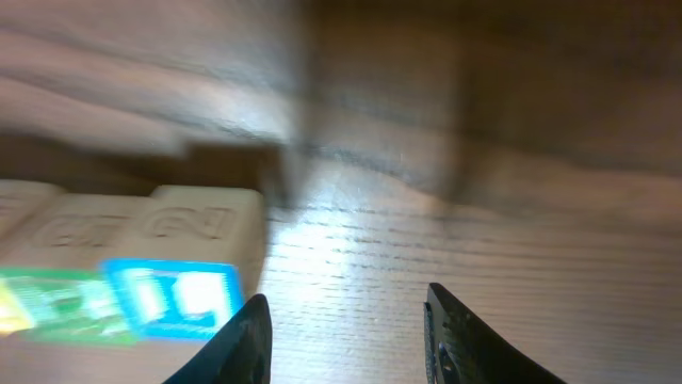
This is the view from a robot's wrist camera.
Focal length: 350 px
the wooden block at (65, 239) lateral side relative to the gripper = left
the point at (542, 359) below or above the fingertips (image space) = below
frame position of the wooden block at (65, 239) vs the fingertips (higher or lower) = higher
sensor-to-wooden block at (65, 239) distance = 0.090 m
